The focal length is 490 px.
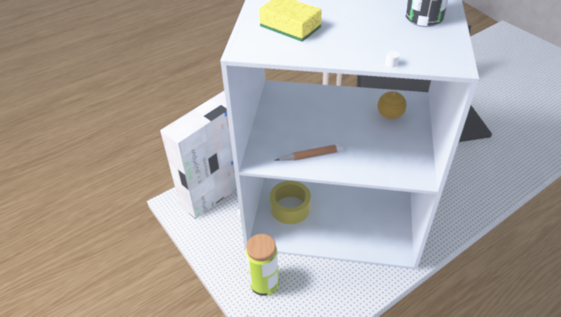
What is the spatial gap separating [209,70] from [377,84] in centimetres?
161.9

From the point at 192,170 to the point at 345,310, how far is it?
45.9cm

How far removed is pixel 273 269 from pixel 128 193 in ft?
4.646

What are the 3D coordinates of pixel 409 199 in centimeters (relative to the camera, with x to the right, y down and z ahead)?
(32.8, 10.5, 125.0)

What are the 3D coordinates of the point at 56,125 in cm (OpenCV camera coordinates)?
(-118.2, -17.3, 259.9)

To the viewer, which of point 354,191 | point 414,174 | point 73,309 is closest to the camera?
point 414,174

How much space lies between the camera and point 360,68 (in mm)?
766

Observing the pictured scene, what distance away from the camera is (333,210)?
1231mm

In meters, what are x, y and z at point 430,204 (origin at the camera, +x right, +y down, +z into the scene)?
(0.300, 0.092, 0.986)

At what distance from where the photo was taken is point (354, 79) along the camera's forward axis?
283.1 centimetres

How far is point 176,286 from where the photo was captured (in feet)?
6.270

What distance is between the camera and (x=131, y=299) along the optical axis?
1877 millimetres

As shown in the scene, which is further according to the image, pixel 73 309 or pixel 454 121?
pixel 73 309

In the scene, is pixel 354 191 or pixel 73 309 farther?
pixel 73 309

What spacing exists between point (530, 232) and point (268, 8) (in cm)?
171.8

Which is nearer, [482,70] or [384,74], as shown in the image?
[384,74]

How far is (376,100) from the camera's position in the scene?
1121 mm

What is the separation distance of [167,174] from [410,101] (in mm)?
1487

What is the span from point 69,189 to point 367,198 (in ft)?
5.174

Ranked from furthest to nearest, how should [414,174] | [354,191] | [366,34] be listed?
[354,191], [414,174], [366,34]

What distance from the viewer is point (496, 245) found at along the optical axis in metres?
2.016

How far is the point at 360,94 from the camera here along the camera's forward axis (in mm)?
1138

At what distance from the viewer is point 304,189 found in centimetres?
121.7
